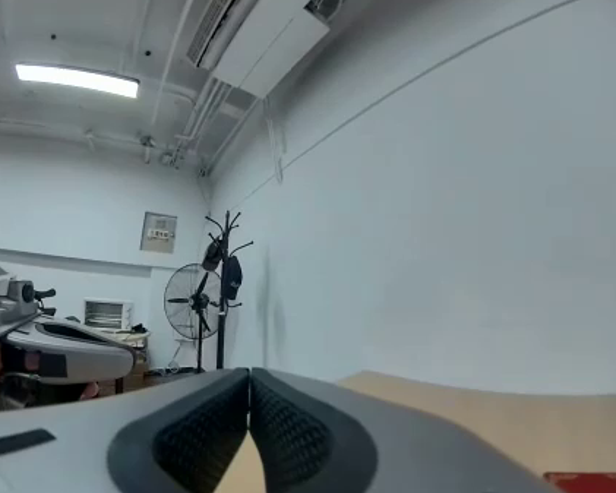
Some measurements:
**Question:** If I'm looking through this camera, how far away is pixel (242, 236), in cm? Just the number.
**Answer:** 210.0

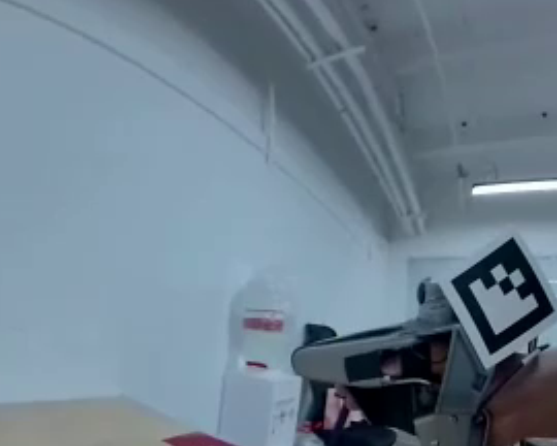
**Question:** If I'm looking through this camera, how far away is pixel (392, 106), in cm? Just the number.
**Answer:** 294.5

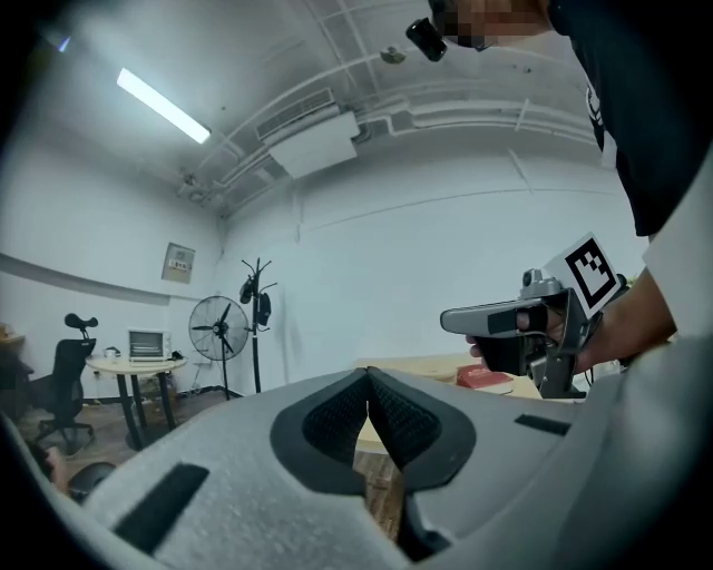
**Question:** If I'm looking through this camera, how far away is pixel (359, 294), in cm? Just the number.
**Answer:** 149.0

